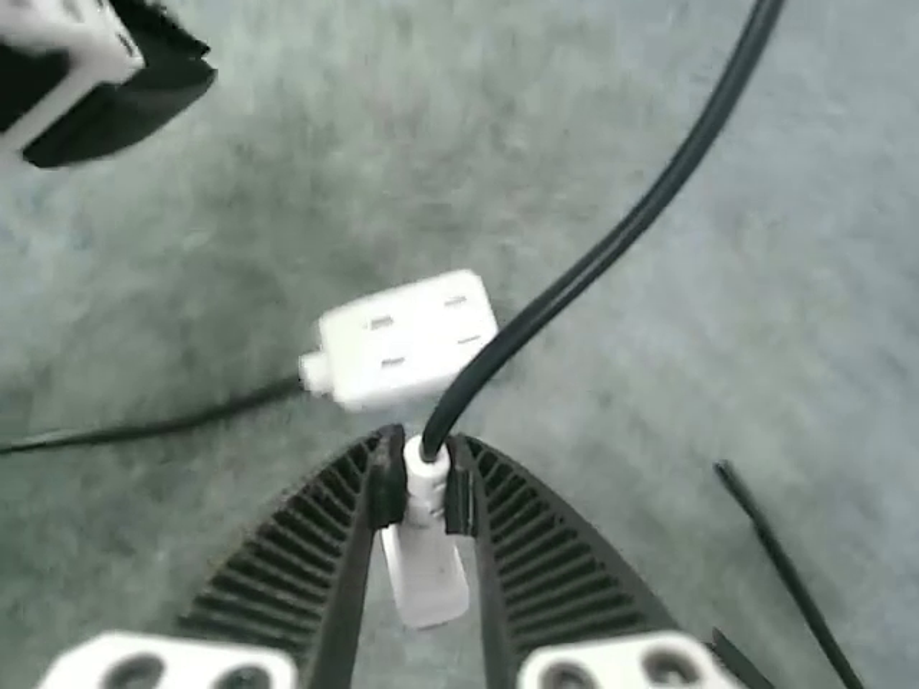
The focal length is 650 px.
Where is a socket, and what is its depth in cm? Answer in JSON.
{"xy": [407, 340], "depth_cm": 19.2}
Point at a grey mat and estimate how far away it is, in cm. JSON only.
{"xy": [777, 431], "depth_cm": 21.3}
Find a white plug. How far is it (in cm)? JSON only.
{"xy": [425, 573], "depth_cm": 14.0}
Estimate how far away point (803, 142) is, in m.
0.257
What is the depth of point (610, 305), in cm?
22.3
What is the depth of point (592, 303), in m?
0.224
